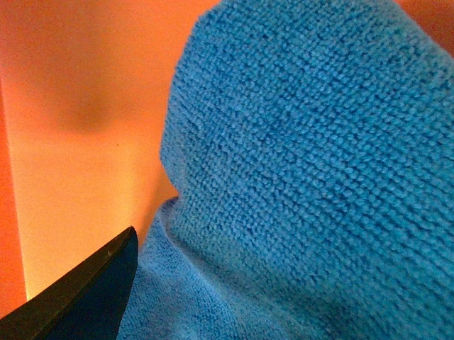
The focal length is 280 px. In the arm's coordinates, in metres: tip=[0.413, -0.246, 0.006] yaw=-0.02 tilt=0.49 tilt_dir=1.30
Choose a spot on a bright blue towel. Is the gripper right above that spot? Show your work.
Bright blue towel: pixel (305, 170)
Where the gripper would land: (249, 236)
Offset right in the image ≈ 0.005 m
Offset up in the image ≈ 0.025 m
Image right, in the arm's axes = (cos(yaw), sin(yaw)) = (cos(-0.02), sin(-0.02)) = (1.000, -0.020)
Image up, in the arm's axes = (-sin(yaw), cos(yaw)) = (0.020, 1.000)
Move = offset right × image right + offset up × image up = 0.005 × (1.000, -0.020) + 0.025 × (0.020, 1.000) = (0.005, 0.025) m
New position = tip + move = (0.413, -0.246) + (0.005, 0.025) = (0.418, -0.221) m
Length of the move = √(0.005² + 0.025²) = 0.025 m
Lined up (within 0.02 m)? 0.025 ≥ 0.02, so no
